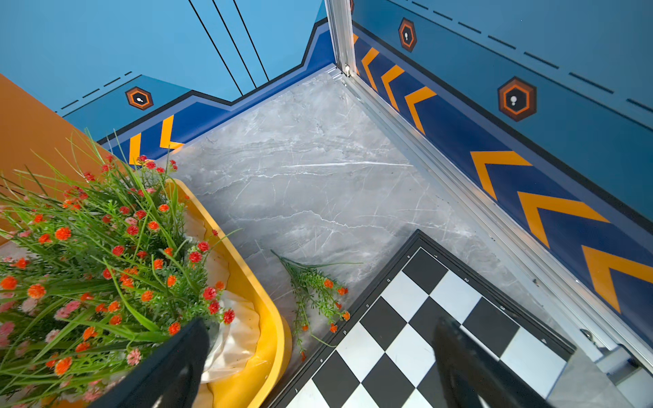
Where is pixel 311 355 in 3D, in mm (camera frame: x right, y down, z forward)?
(-9, 156, 246)

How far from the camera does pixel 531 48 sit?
222 millimetres

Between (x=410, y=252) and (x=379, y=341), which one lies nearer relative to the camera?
(x=379, y=341)

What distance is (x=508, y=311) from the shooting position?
8.87 inches

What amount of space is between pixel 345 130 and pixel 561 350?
0.385 metres

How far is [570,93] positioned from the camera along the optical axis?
21.0cm

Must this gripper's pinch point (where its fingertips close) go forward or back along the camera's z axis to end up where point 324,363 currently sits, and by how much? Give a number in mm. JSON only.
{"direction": "forward", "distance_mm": 145}

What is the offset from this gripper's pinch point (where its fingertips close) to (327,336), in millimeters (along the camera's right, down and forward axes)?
(8, 90, 156)

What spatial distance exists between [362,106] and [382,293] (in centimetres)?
34.5

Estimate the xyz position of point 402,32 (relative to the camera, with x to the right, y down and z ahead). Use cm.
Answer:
(13.7, -25.6, 37.6)

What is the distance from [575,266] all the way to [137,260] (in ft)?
1.623

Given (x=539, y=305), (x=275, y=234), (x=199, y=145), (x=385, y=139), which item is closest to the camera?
(x=539, y=305)

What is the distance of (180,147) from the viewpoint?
0.587m

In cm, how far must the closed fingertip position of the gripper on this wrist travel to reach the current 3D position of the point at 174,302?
16.3

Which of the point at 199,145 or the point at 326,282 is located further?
the point at 199,145

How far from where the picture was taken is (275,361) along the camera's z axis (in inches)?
8.55

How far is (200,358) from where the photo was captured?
9.0 cm

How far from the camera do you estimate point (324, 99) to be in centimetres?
50.4

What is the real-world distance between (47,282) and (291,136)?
0.378 meters

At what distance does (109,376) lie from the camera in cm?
18.0

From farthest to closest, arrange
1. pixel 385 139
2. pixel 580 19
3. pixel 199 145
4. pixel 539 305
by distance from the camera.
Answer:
1. pixel 199 145
2. pixel 385 139
3. pixel 539 305
4. pixel 580 19

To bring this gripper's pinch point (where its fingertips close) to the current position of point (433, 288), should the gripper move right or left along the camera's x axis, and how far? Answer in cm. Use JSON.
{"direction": "right", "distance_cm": 12.4}

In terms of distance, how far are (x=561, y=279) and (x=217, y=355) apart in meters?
0.404

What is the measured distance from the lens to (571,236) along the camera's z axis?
27.2 cm

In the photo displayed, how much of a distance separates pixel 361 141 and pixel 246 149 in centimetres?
24.1

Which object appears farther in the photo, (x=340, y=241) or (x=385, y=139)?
(x=385, y=139)

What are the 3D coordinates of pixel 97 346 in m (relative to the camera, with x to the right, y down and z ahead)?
(-0.166, 0.103, 0.171)
